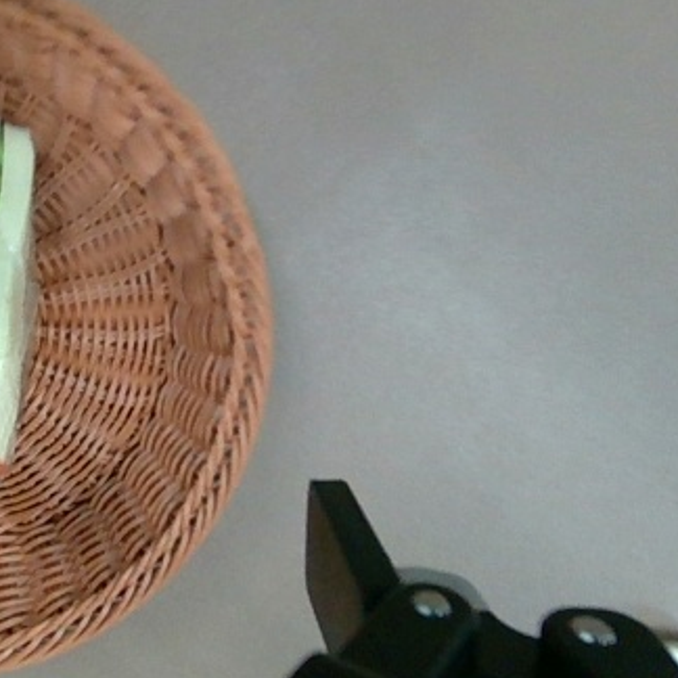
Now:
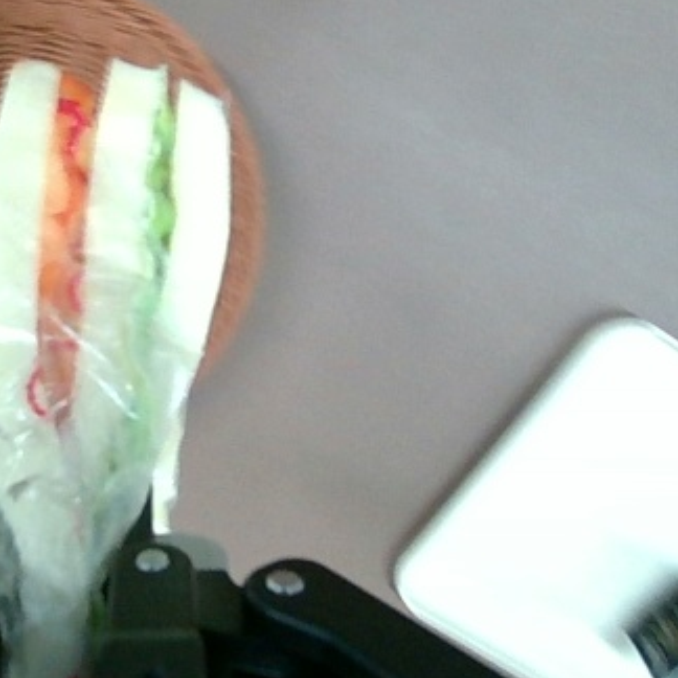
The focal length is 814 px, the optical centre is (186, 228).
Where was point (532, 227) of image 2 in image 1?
[592, 495]
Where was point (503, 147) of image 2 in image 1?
[579, 384]
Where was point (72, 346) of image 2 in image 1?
moved
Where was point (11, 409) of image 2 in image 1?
moved
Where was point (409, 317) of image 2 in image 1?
hidden
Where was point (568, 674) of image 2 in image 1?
out of view
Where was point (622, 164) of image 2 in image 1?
out of view
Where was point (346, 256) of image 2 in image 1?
hidden
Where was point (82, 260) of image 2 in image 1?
moved
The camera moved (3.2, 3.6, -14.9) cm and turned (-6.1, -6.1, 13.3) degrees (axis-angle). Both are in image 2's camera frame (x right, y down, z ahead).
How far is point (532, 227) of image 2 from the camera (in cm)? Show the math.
Match in image 1: (592, 495)
Lens distortion: small
Without the rotation = (592, 495) rotated by (6.1, 6.1, -13.3) degrees = (739, 303)
Parallax in x = 739 - 532 = 207 px
Pixels from centre = 739 - 186 = 553 px
Depth = (focal length · move right - pixels from centre · move ahead) / parallax = (814 · 3.2 - 553 · (-14.9)) / 207 = (2604.8 - (-8239.7)) / 207 = 10844.5 / 207 = 52.4 cm
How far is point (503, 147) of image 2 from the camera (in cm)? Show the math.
Match in image 1: (579, 384)
Lens distortion: small
Without the rotation = (579, 384) rotated by (6.1, 6.1, -13.3) degrees = (704, 194)
Parallax in x = 704 - 503 = 201 px
Pixels from centre = 704 - 186 = 518 px
Depth = (focal length · move right - pixels from centre · move ahead) / parallax = (814 · 3.2 - 518 · (-14.9)) / 201 = (2604.8 - (-7718.2)) / 201 = 10323 / 201 = 51.4 cm
